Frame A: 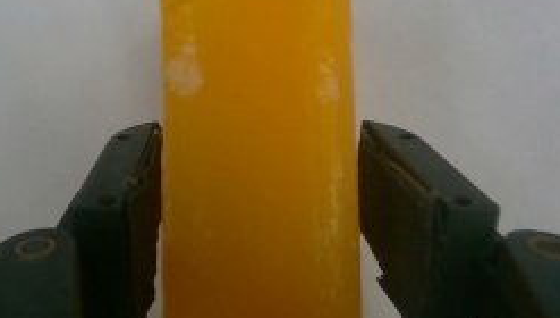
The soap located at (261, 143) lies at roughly seventy-five millimetres from the camera.
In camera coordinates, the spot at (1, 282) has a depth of fifty-eight millimetres.
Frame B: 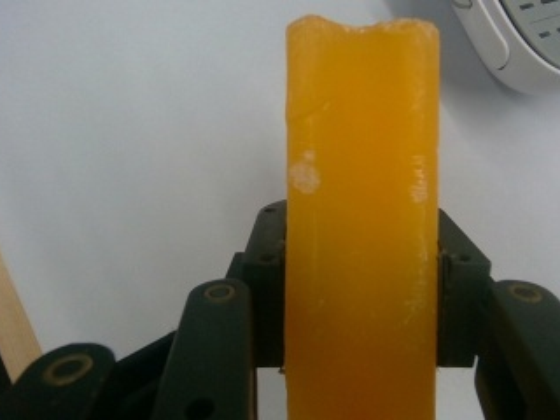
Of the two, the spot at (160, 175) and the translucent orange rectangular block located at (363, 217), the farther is the spot at (160, 175).
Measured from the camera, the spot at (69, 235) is two hundred ten millimetres away.
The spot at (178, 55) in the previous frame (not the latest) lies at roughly seventy-four millimetres from the camera.
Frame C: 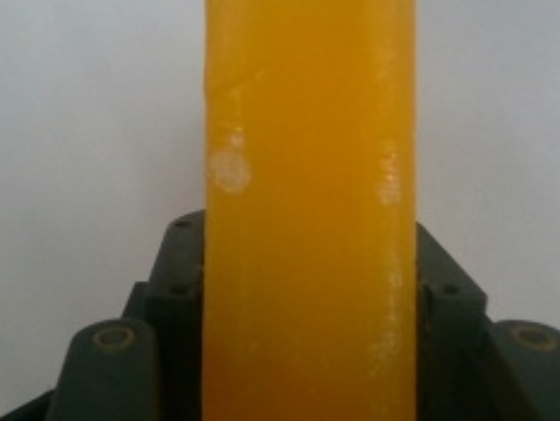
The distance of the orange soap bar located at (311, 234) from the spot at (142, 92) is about one hundred two millimetres.
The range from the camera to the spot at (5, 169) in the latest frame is one hundred fifty-three millimetres.
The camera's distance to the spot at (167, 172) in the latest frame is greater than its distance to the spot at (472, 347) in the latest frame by seventy-eight millimetres.
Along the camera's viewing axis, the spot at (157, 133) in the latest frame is one hundred fifty-six millimetres out.
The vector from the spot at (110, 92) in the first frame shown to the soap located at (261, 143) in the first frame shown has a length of seventy-five millimetres.
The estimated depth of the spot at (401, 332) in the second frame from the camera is seventy-three millimetres.
